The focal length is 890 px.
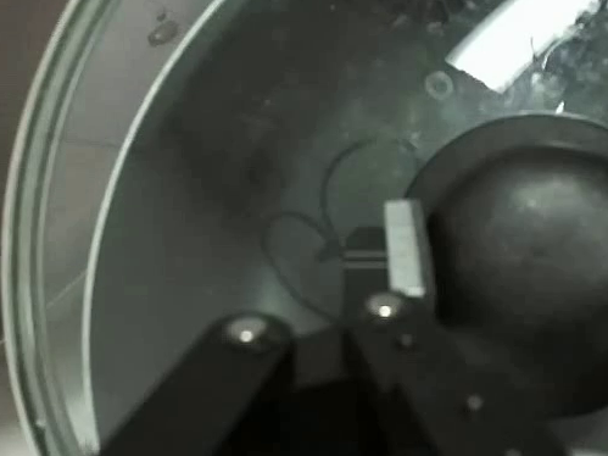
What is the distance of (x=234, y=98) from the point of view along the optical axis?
20.5cm

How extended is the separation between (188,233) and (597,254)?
9.3 cm

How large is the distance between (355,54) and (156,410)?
11.5 centimetres

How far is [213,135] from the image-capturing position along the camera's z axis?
0.205 m

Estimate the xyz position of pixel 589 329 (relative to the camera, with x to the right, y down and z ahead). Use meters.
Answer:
(0.050, 0.018, 0.156)

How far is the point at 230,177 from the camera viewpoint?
0.205 meters

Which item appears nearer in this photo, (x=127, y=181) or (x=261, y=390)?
(x=261, y=390)

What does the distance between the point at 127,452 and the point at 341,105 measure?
117 mm

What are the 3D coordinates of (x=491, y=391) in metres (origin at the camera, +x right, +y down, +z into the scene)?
(0.021, 0.018, 0.101)

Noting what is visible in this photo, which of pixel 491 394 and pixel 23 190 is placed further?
pixel 23 190

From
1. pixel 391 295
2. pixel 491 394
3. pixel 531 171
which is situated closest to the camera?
pixel 491 394

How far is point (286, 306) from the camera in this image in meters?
0.205

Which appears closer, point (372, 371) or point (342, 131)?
point (372, 371)

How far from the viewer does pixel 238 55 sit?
205 millimetres

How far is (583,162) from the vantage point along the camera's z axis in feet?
0.541

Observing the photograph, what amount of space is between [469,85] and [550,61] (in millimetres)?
19

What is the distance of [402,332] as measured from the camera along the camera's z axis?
0.120 metres

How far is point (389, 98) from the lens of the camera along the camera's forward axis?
0.654 ft

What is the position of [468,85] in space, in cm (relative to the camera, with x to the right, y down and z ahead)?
(3.7, -3.2, 19.5)

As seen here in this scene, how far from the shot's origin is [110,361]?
20.9 centimetres

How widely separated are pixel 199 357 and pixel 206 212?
0.094 m

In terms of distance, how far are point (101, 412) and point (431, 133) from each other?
9.7cm

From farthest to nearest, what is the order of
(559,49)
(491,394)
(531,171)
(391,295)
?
1. (559,49)
2. (531,171)
3. (391,295)
4. (491,394)
